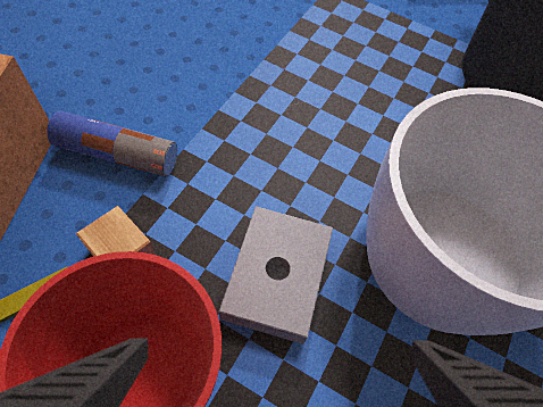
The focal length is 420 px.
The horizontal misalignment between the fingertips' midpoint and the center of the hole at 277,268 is 2.2 in.
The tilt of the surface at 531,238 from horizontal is 77°.
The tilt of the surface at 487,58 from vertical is 4°.
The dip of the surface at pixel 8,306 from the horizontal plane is 0°.
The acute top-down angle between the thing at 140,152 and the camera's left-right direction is 16°.
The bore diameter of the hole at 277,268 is 0.5 in.
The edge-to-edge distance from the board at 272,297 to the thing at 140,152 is 2.2 in.
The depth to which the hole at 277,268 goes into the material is 0.5 in.
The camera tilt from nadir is 31°.
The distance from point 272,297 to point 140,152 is 4.3 in.
